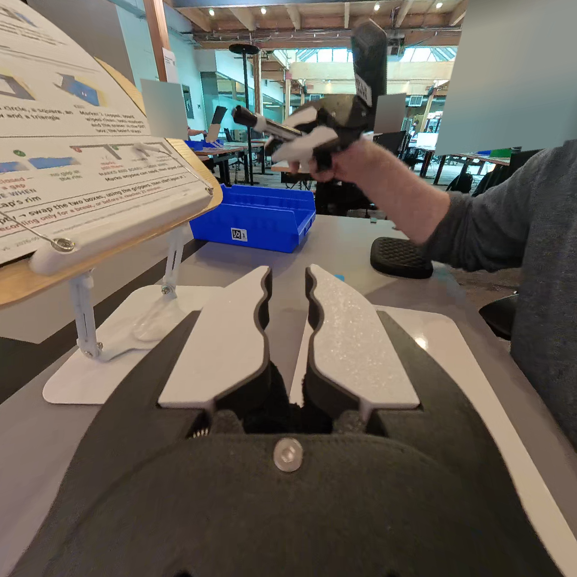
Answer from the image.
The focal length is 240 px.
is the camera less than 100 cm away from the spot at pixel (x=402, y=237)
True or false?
true

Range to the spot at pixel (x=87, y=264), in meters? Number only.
0.193

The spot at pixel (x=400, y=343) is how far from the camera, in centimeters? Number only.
8.0

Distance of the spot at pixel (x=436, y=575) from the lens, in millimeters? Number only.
36

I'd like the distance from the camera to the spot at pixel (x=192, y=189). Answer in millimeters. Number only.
320

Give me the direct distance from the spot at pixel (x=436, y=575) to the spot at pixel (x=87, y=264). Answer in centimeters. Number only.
24.9

